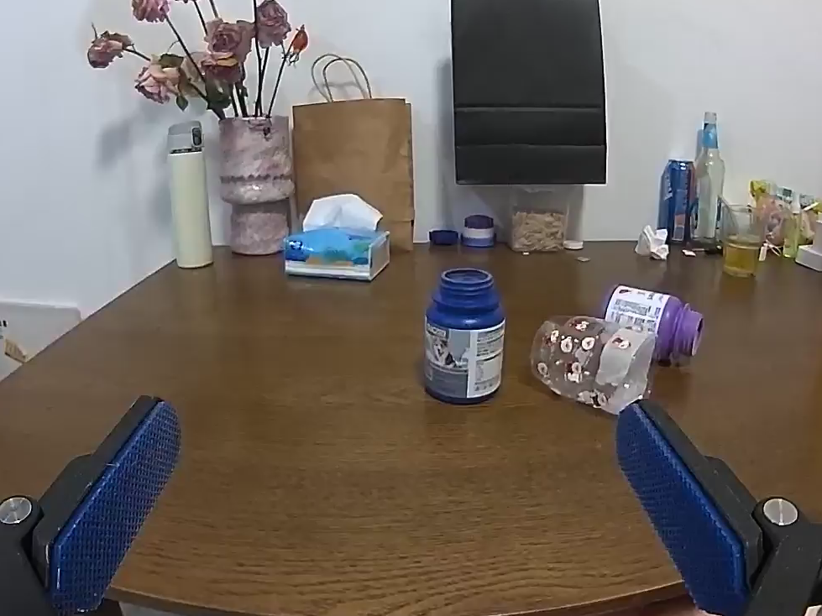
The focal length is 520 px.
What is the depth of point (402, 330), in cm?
55.0
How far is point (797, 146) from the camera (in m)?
0.896
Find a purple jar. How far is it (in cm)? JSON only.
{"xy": [653, 312], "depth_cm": 43.2}
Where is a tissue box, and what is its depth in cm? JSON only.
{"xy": [327, 252], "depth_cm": 72.4}
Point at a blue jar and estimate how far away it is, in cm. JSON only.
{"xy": [463, 336], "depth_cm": 38.1}
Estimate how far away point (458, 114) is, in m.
0.810
